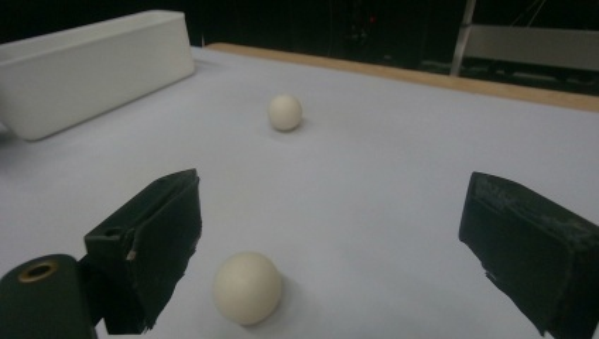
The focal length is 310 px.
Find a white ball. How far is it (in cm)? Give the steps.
Location: (247, 281)
Edges: (217, 273), (277, 302)
Apparent span = sqrt((277 - 217)^2 + (302 - 273)^2) = 67 px
True span ≈ 3.8 cm
Depth = focal length * true span / apparent span = 310 * 3.8 / 67 = 17.6 cm
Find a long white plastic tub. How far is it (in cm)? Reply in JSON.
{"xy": [75, 71], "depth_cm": 38.3}
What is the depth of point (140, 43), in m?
0.436
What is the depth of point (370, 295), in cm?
19.6
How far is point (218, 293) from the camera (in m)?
0.172
